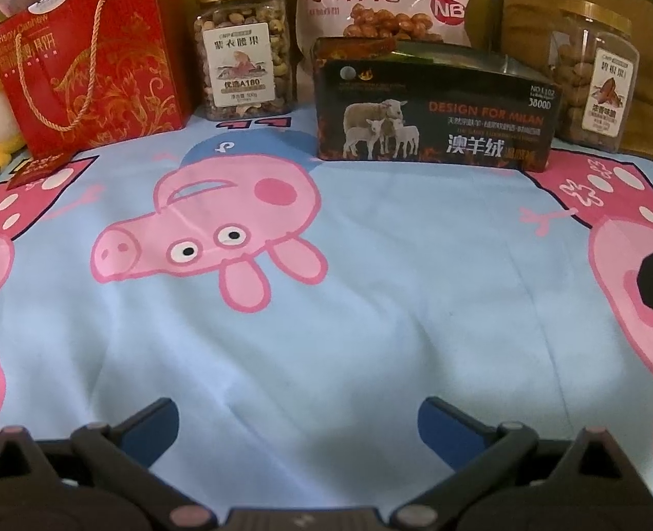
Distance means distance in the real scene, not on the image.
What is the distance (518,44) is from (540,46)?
1.60 inches

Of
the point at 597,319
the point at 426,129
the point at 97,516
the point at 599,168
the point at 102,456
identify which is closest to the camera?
the point at 97,516

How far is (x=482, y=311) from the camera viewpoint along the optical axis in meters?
0.184

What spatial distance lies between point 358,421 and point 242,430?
48 mm

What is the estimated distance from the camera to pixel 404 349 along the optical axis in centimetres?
17.0

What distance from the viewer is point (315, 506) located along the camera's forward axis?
0.122 m

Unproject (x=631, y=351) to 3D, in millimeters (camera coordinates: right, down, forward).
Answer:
(177, 42, 164)

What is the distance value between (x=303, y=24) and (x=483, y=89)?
223mm

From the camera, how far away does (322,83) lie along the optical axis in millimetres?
250

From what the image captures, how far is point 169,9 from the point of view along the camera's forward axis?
0.296 metres

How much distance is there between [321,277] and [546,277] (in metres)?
0.133

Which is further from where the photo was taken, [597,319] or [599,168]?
[599,168]

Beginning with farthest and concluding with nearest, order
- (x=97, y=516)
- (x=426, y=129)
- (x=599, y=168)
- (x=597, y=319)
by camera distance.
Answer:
(x=599, y=168), (x=426, y=129), (x=597, y=319), (x=97, y=516)

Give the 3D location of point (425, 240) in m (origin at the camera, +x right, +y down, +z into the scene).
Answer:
(0.058, -0.015, 0.222)

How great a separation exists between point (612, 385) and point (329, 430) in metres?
0.150

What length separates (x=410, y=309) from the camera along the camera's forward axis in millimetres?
186

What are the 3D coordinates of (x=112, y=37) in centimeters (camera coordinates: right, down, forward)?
(-19.9, -22.9, 27.9)

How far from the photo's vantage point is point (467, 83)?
243 mm

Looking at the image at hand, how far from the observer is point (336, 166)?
0.928 ft

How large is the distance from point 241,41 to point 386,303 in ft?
0.935

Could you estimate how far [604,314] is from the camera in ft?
0.597

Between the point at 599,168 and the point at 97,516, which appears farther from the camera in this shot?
the point at 599,168

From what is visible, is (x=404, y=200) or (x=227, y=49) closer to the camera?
(x=404, y=200)
